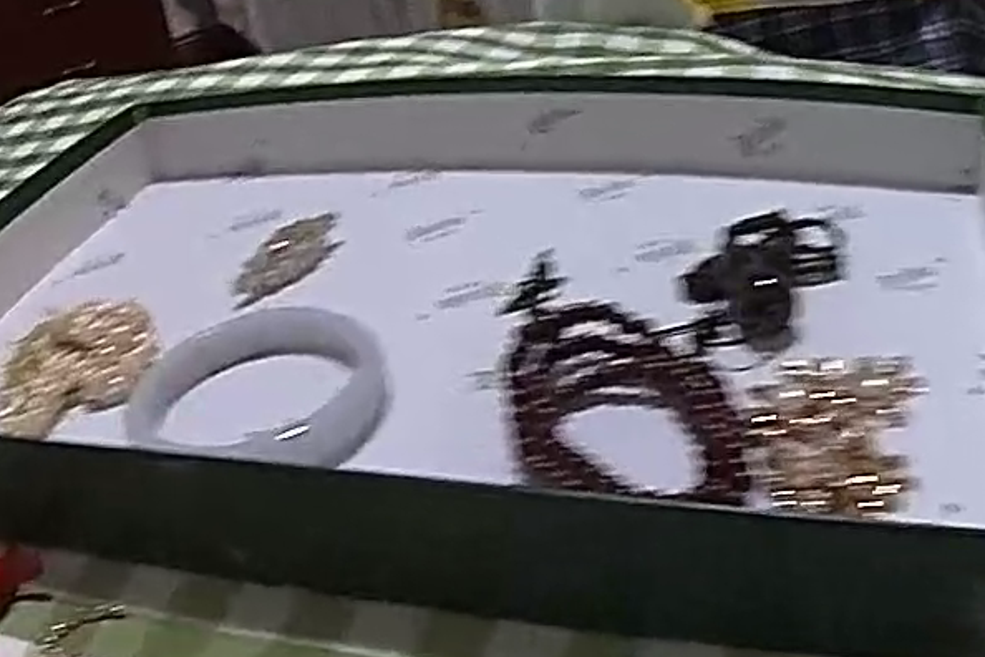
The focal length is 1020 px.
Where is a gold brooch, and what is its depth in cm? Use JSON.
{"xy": [304, 244], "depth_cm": 31.6}
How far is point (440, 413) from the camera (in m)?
0.25
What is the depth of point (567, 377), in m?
0.24
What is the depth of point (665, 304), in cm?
27.6
